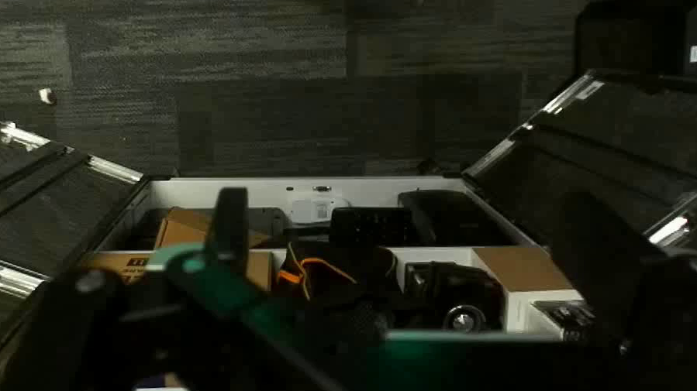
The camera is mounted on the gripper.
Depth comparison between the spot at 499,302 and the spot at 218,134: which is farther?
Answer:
The spot at 218,134
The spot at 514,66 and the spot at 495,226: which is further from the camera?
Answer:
The spot at 514,66
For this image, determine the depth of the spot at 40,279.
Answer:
0.87 meters
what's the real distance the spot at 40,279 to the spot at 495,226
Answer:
0.92 meters
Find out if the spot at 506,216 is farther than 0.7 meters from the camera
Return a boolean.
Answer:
True
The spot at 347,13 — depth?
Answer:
1.64 meters
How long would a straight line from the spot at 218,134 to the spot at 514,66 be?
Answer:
0.90 meters
